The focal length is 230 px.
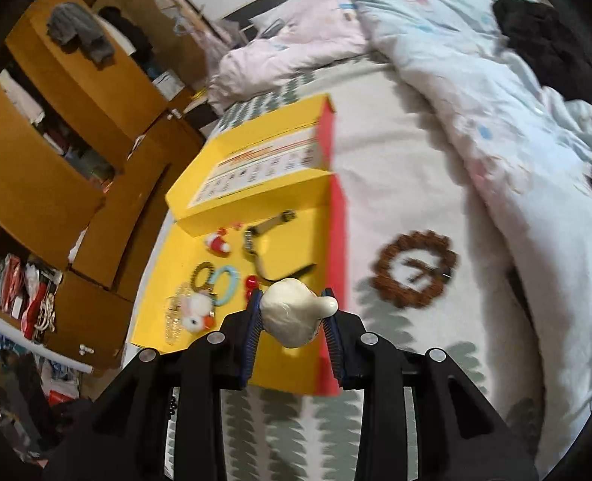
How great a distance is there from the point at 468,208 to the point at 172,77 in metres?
2.03

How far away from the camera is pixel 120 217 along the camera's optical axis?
840mm

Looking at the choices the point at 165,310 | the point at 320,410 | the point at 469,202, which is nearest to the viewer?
the point at 320,410

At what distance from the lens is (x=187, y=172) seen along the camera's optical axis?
0.45m

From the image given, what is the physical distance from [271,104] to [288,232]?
50.0 centimetres

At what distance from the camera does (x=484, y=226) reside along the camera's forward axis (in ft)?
0.69

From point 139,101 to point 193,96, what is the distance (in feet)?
1.45

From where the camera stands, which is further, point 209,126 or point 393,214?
point 209,126

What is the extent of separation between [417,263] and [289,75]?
2.430 ft

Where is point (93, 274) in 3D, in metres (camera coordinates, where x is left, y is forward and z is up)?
(0.846, 0.687, -0.148)

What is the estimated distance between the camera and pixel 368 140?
35.1 centimetres

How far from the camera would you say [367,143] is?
0.35 meters

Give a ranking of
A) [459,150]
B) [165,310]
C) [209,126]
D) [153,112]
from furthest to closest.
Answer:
[209,126], [153,112], [165,310], [459,150]

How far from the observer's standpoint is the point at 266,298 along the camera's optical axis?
4.15 inches

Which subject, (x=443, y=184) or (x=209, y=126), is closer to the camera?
(x=443, y=184)

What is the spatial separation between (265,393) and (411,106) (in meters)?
0.53

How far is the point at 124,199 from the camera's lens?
2.818 feet

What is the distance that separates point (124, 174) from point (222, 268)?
947mm

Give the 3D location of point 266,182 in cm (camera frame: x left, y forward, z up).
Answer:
(4.4, 34.5, 8.8)

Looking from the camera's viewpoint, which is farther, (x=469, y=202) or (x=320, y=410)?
(x=469, y=202)

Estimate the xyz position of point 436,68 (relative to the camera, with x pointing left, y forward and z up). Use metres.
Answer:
(-0.248, 0.265, 0.297)

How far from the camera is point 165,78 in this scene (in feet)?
4.08

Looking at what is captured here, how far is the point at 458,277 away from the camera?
20.5 cm
